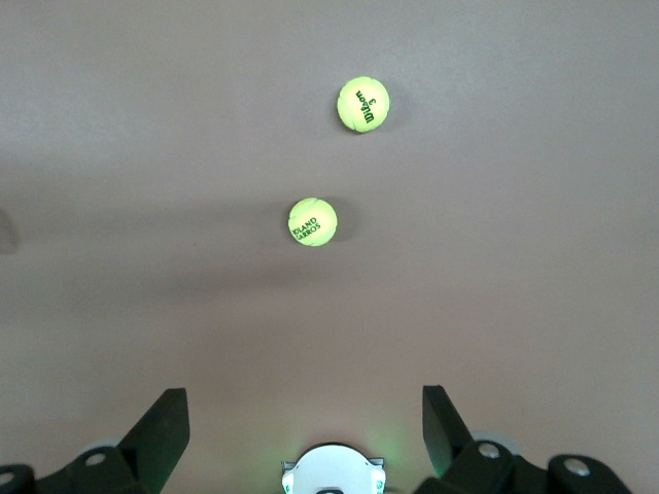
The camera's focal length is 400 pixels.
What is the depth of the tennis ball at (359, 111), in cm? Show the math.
Real size ≈ 6.6 cm
Edges: (354, 130), (371, 78)
Apparent size = √((371 - 354)² + (130 - 78)²) = 55 px
Distance from the camera = focal length · real size / apparent size = 400 · 6.6 / 55 = 48.0 cm
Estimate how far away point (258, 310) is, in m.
0.643
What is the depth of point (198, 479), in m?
0.739
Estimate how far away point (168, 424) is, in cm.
13.2
